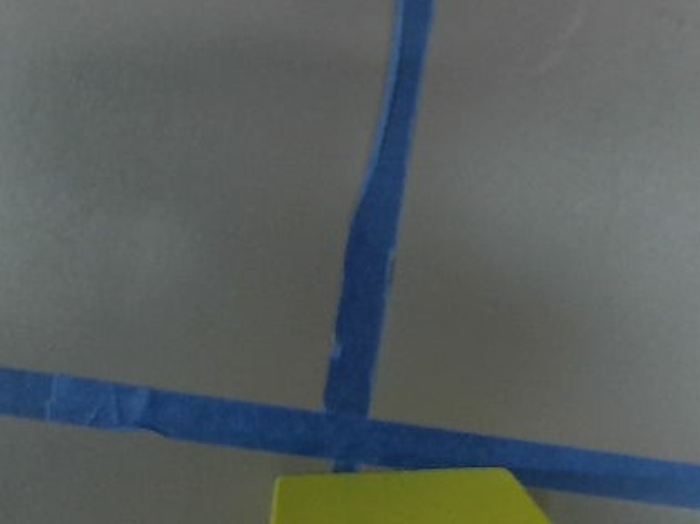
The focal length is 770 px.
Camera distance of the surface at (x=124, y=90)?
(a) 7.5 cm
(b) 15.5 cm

(b) 15.5 cm

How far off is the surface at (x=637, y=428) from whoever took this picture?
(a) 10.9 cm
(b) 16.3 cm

(b) 16.3 cm

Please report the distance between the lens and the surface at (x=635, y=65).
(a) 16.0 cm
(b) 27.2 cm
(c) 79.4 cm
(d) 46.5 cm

(a) 16.0 cm

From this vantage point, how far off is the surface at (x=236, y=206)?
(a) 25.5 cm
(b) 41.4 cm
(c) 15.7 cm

(c) 15.7 cm

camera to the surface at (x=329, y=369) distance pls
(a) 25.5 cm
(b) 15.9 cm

(b) 15.9 cm

